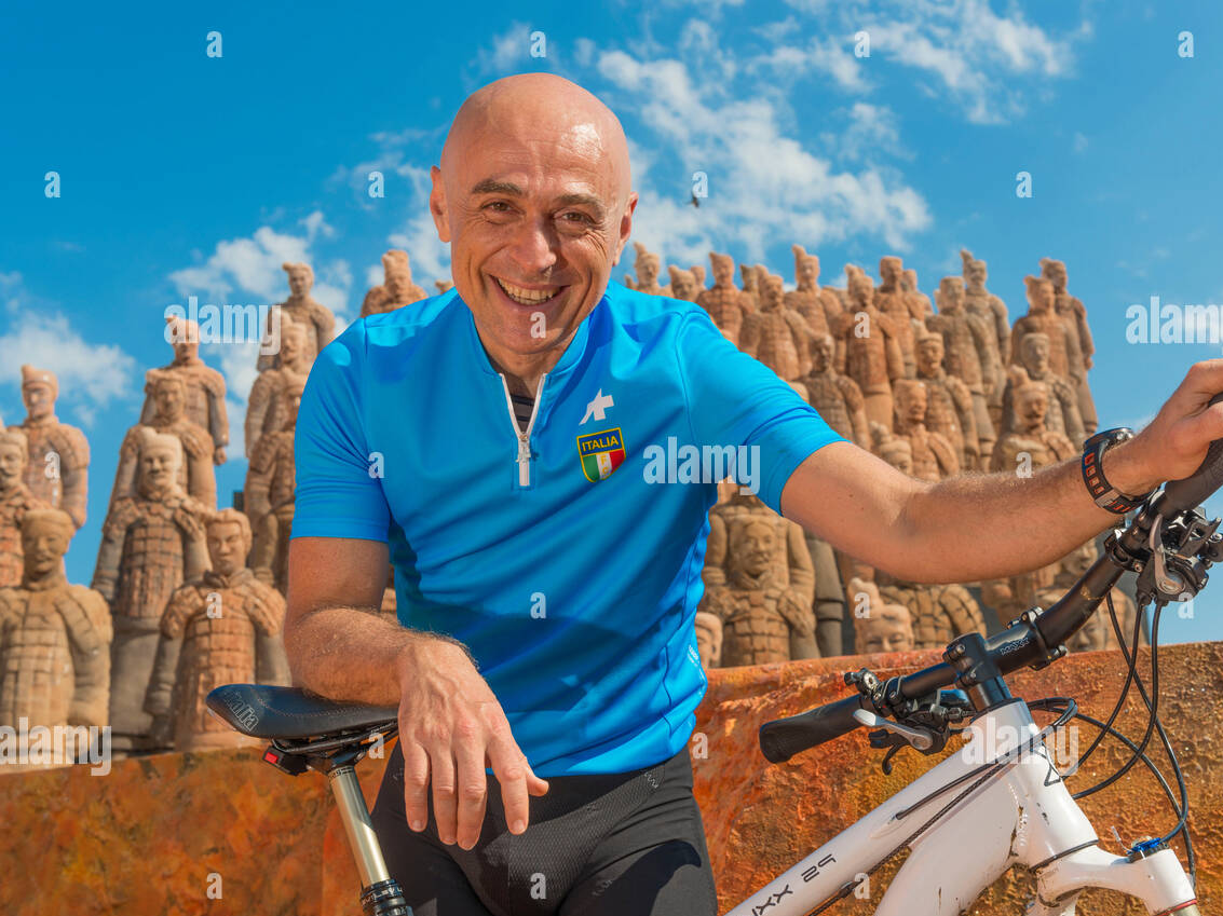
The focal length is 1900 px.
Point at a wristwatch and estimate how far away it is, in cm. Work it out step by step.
Pixel: (1099, 473)
Edges: (1099, 434), (1114, 513)
Size in the image = sqrt((1114 - 1099)^2 + (513 - 434)^2) = 80 px
True size: about 5.3 cm
Depth = focal length * true size / size in the image = 1900 * 5.3 / 80 = 125.9 cm
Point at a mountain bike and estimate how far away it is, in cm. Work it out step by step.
Pixel: (925, 718)
Edges: (352, 835), (1152, 718)
Size in the image = sqrt((1152 - 352)^2 + (835 - 718)^2) = 809 px
True size: about 57.6 cm
Depth = focal length * true size / size in the image = 1900 * 57.6 / 809 = 135.3 cm
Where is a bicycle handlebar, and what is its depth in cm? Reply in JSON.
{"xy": [1050, 619], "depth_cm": 138.5}
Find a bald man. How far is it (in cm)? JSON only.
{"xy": [598, 529], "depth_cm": 145.7}
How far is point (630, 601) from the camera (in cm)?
146.4
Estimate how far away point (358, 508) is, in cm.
149.2
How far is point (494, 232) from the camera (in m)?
1.468
